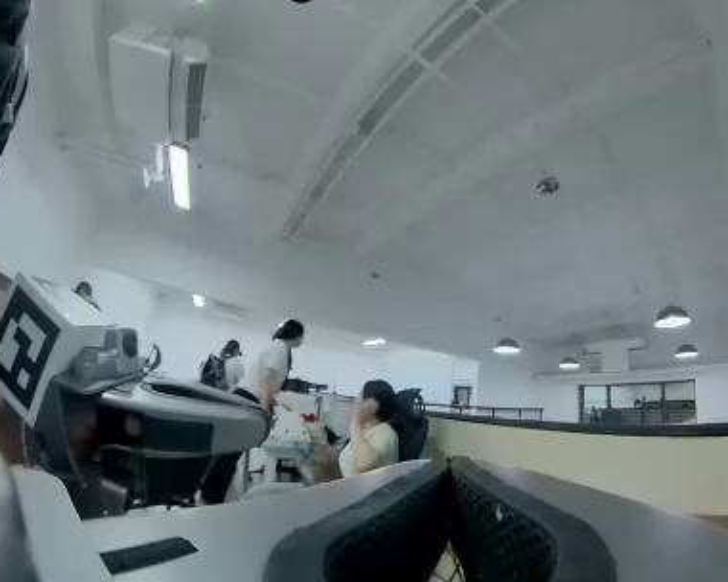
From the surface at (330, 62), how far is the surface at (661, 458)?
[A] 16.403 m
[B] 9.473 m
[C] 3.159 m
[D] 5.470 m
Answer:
[C] 3.159 m
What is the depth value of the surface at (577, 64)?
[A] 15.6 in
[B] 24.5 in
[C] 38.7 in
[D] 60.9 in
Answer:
[D] 60.9 in
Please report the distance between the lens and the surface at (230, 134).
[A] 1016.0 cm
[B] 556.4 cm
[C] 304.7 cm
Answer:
[C] 304.7 cm
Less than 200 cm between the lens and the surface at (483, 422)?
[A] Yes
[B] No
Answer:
[A] Yes
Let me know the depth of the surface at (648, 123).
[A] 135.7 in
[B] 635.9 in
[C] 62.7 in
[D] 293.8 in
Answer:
[C] 62.7 in
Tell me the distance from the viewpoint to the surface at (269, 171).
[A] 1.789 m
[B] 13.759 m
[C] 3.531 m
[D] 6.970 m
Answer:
[C] 3.531 m
